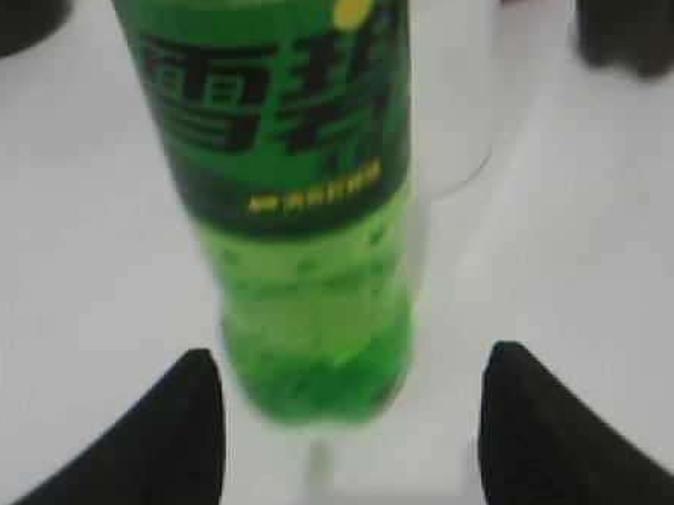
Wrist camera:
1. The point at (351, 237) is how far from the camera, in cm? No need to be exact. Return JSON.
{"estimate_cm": 16}
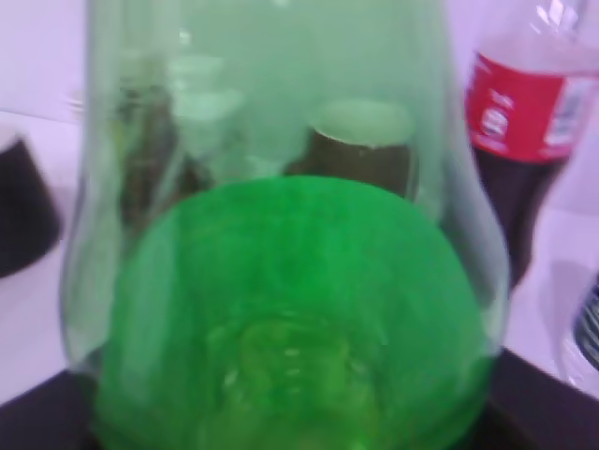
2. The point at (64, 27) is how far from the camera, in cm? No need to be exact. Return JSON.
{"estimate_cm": 48}
